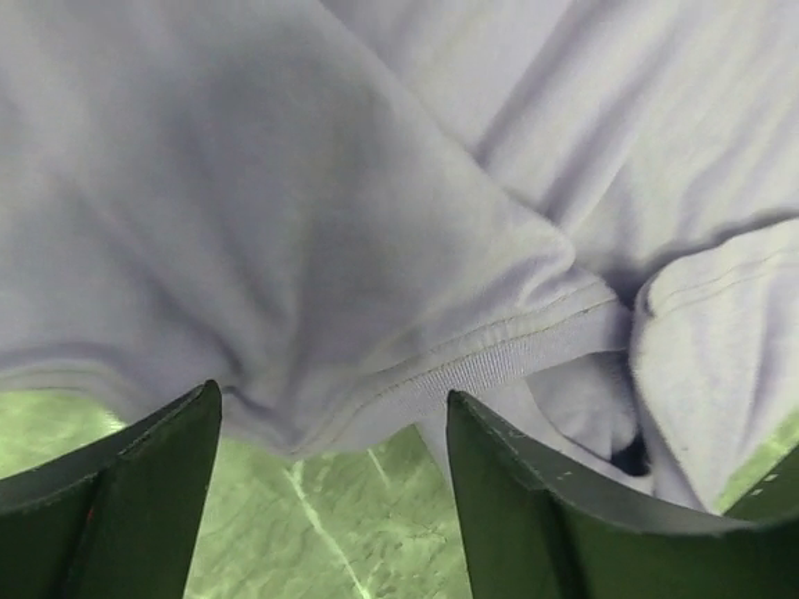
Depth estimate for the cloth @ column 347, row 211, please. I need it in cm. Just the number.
16.3
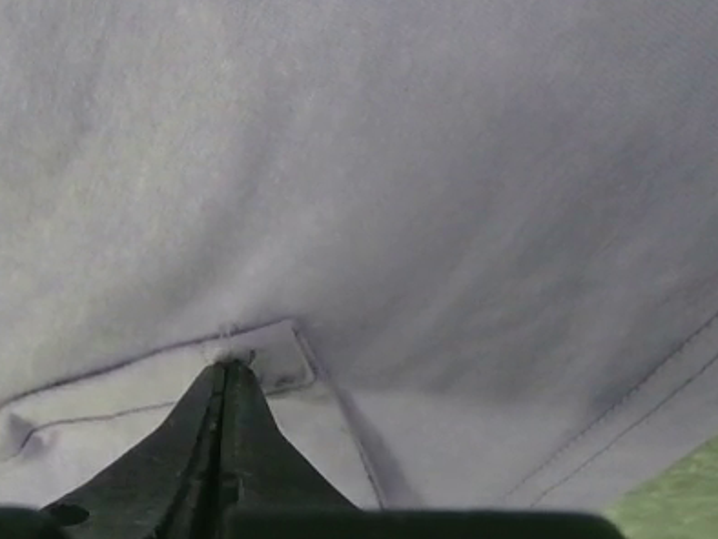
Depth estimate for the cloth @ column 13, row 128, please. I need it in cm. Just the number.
12.5
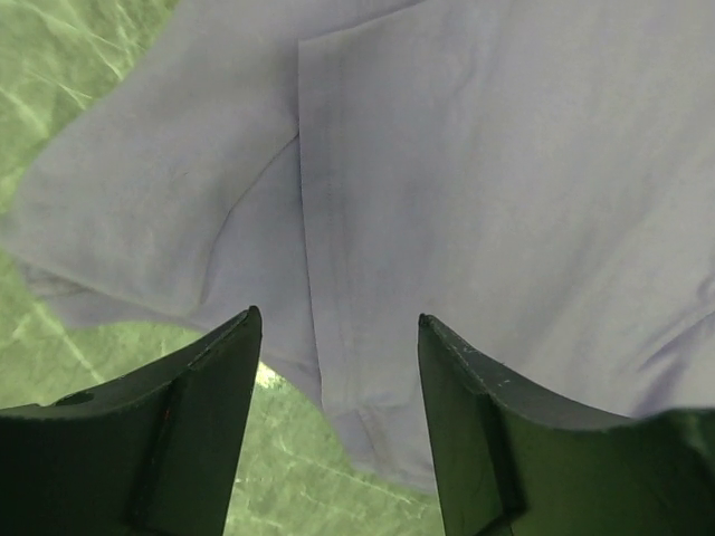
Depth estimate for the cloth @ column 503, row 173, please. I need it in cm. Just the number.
22.5
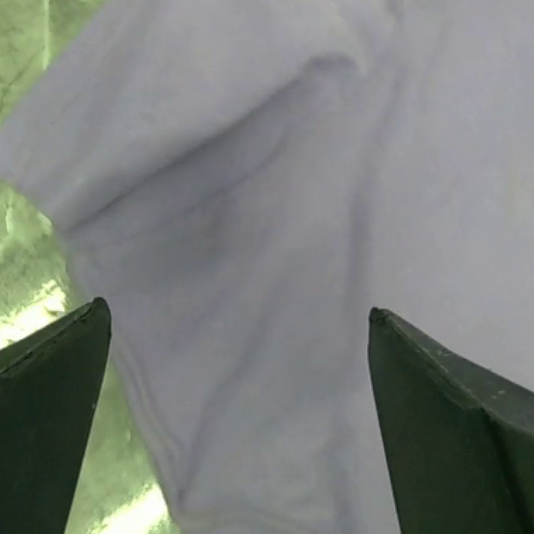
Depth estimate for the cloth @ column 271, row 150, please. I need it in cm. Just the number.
27.4
